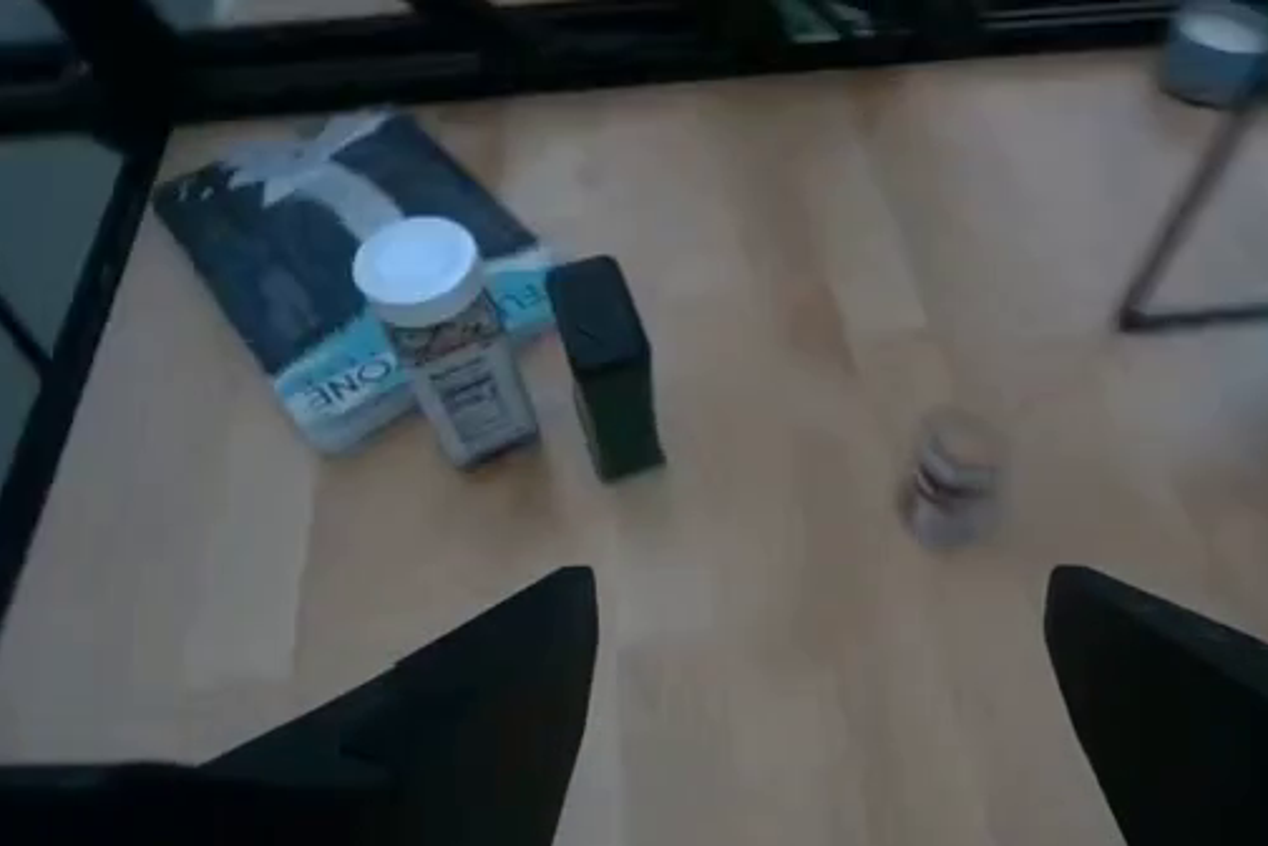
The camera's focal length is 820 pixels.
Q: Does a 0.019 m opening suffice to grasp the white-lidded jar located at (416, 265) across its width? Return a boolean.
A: False
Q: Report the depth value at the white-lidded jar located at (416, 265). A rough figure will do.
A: About 30 cm
